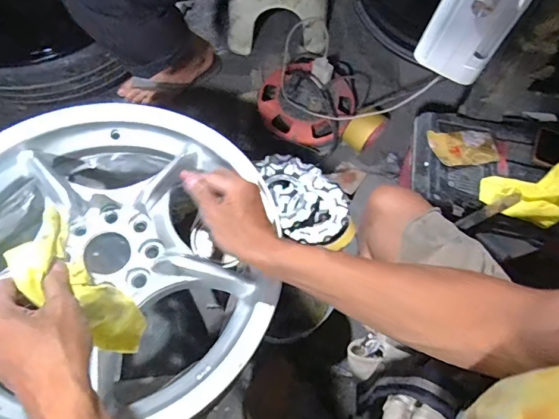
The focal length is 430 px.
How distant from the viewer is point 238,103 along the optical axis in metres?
0.941

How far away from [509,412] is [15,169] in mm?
582

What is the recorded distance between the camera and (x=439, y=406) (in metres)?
0.441

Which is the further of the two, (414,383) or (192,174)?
(192,174)

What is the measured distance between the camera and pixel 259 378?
735mm

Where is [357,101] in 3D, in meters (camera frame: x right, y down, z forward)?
(0.170, -0.237, 0.912)

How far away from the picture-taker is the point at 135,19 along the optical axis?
0.639 m

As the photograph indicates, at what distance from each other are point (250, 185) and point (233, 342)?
17.4cm

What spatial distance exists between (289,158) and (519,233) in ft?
1.429

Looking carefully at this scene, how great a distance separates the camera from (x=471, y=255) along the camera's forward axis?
574 mm

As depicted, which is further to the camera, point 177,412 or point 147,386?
point 147,386

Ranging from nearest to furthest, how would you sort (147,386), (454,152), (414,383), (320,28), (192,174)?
(414,383) < (192,174) < (147,386) < (454,152) < (320,28)

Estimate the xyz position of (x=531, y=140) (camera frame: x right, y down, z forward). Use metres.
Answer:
(0.440, -0.122, 0.731)

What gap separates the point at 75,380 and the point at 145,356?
312 mm

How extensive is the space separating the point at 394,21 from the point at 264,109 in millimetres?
394

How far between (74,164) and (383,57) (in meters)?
0.751

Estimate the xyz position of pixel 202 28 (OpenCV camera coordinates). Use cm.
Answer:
(-19.3, -45.7, 103.9)

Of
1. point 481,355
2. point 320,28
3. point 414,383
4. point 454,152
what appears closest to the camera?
point 481,355

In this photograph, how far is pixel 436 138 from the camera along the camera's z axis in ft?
2.329

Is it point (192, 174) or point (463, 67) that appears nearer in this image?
point (192, 174)

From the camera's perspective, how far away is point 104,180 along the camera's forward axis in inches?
25.37

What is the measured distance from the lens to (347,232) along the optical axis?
31.88 inches

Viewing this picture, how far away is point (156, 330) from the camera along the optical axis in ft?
2.010
